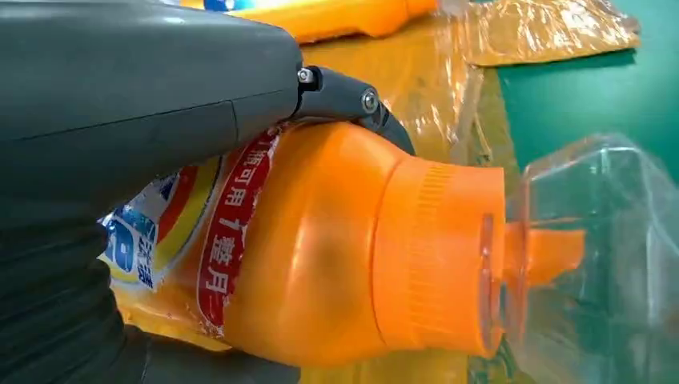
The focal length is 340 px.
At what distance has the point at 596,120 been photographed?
192 millimetres

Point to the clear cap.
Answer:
(597, 232)

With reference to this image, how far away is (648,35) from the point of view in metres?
0.234

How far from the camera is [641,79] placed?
207 millimetres

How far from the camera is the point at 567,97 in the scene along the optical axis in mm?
212

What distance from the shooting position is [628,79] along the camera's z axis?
21.0 cm

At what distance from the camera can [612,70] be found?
22.0cm
